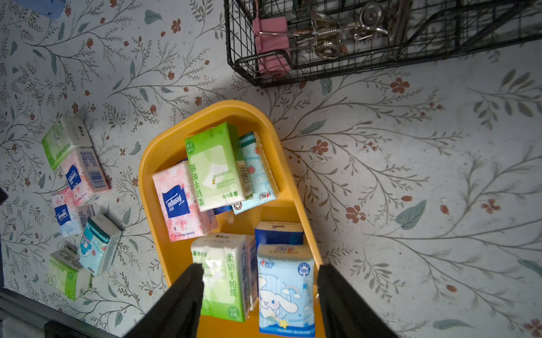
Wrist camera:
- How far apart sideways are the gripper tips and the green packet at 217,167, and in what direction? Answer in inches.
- left: 1.8 in
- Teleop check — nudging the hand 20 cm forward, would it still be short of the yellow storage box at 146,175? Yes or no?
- no
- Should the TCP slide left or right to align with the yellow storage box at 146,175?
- left
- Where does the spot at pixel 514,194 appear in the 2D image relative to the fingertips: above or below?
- above
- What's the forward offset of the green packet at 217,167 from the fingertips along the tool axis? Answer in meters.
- 0.103 m
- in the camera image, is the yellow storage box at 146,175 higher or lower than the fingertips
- higher
